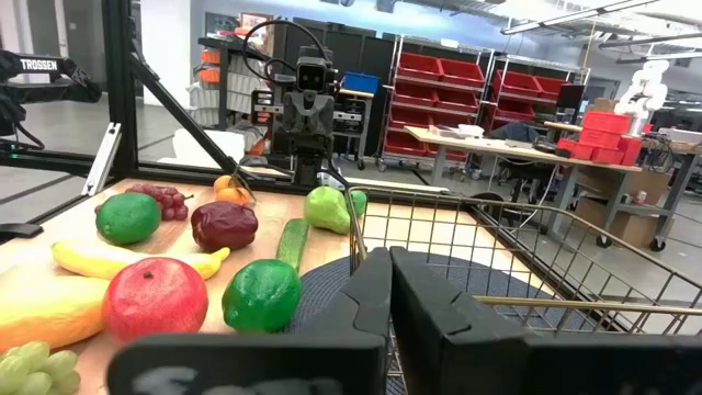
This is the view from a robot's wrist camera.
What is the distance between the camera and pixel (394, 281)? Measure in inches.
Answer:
~3.5 in
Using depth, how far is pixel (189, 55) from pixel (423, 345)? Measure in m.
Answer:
~6.054 m
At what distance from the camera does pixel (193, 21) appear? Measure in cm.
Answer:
~507.5 cm
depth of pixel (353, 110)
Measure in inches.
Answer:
~170.2 in
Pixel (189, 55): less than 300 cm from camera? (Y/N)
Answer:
N
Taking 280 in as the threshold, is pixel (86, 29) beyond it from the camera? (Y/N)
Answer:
N
